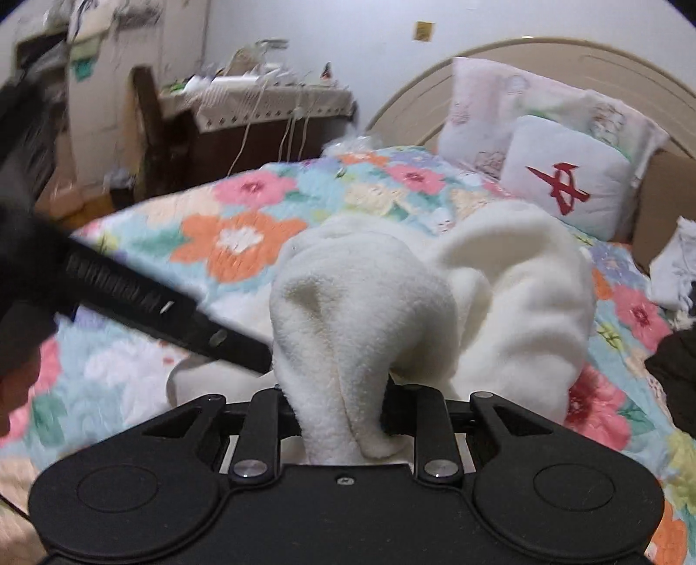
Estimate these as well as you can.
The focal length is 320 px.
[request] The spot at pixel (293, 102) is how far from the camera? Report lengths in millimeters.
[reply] The spot at pixel (293, 102) appears at a camera distance of 1181mm.
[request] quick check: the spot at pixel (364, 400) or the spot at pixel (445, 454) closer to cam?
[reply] Comparing the spot at pixel (364, 400) and the spot at pixel (445, 454), the smaller distance from the camera belongs to the spot at pixel (445, 454).
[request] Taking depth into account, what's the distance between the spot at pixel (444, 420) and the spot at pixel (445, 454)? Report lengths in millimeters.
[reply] Going straight from the spot at pixel (444, 420) to the spot at pixel (445, 454) covers 16mm.
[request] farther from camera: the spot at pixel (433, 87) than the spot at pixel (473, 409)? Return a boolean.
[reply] true
